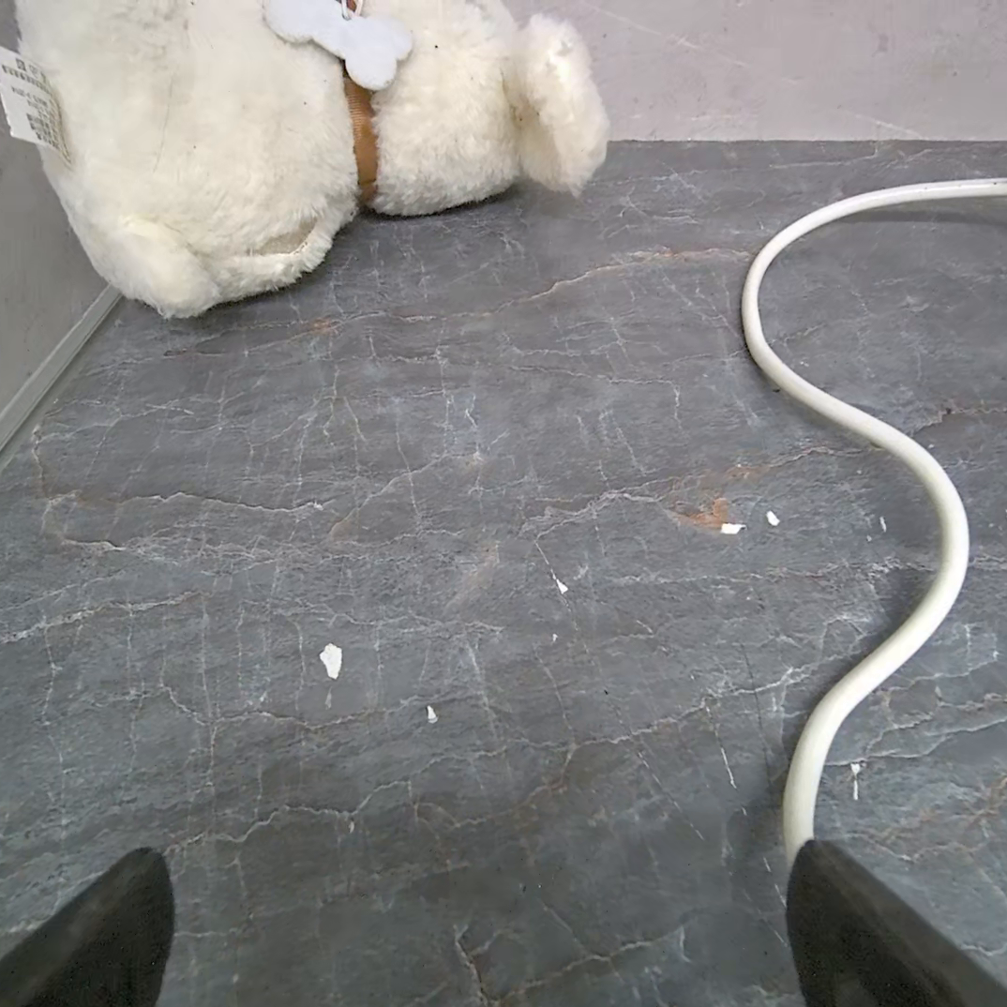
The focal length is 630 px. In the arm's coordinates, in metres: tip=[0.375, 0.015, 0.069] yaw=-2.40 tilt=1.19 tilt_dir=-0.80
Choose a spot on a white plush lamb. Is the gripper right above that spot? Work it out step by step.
White plush lamb: at (280, 147)
Spot straight below the gripper: (495, 968)
Error right in the picture: about -0.074 m
Error up in the picture: about 0.242 m
Picture right, in the arm's axes = (cos(yaw), sin(yaw)) = (cos(-2.40), sin(-2.40)) = (-0.737, -0.675)
Picture up, in the arm's axes = (-sin(yaw), cos(yaw)) = (0.675, -0.737)
Move = error right * picture right + error up * picture up = -0.074 * (-0.737, -0.675) + 0.242 * (0.675, -0.737) = (0.218, -0.128) m
Target = tip + move = (0.375, 0.015) + (0.218, -0.128) = (0.593, -0.113) m
Distance to move = sqrt(0.218^2 + (-0.128)^2) = 0.253 m
Lined up (within 0.02 m)? 0.253 >= 0.02, so no
